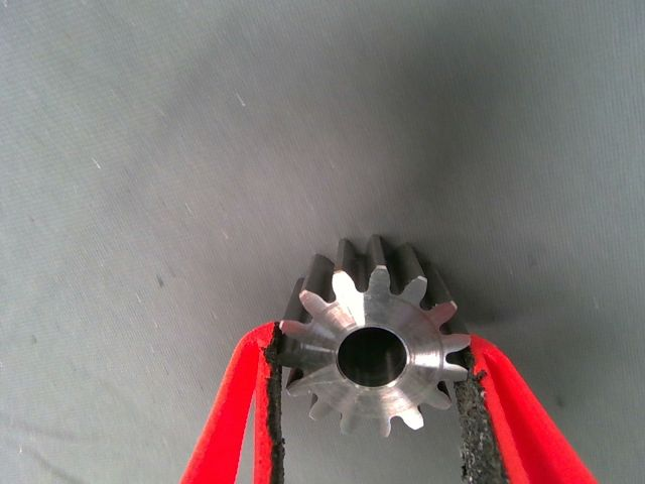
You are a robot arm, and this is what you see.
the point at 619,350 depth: 11 centimetres
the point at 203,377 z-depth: 12 centimetres
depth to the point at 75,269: 11 centimetres
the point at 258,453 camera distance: 7 centimetres
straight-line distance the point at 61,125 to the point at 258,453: 9 centimetres
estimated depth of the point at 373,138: 9 centimetres
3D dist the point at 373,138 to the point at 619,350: 9 centimetres
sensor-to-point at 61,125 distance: 10 centimetres
